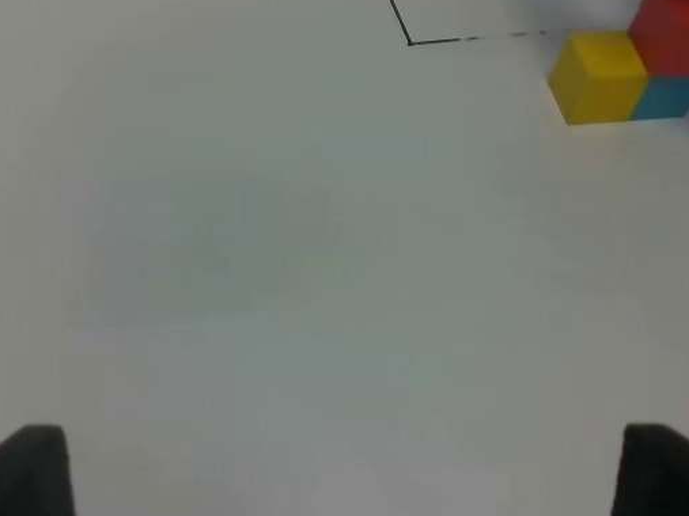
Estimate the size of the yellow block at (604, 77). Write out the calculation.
True size ≈ 5.9 cm
Edge pixels: (549, 80), (648, 75)
Size in the image = sqrt((648 - 549)^2 + (80 - 75)^2) = 99 px
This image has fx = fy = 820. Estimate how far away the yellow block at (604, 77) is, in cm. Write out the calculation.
Depth = focal length * true size / size in the image = 820 * 5.9 / 99 = 48.9 cm
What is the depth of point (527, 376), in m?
0.40
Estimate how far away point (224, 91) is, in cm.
49.8
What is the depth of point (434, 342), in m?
0.41
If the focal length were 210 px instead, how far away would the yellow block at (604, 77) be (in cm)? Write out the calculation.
Depth = focal length * true size / size in the image = 210 * 5.9 / 99 = 12.5 cm
